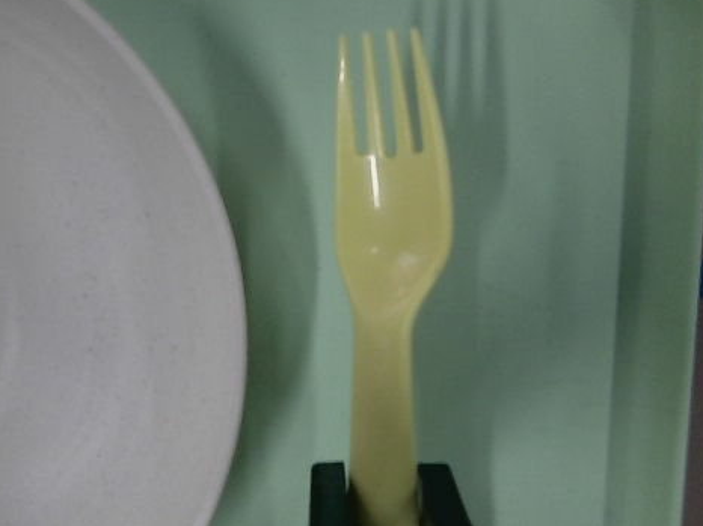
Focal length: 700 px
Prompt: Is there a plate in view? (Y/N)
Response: Y

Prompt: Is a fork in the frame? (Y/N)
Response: Y

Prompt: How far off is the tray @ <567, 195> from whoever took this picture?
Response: 18.0 cm

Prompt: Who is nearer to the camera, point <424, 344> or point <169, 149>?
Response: Point <169, 149>

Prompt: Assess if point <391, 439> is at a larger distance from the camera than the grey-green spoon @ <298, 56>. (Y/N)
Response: No grey-green spoon visible

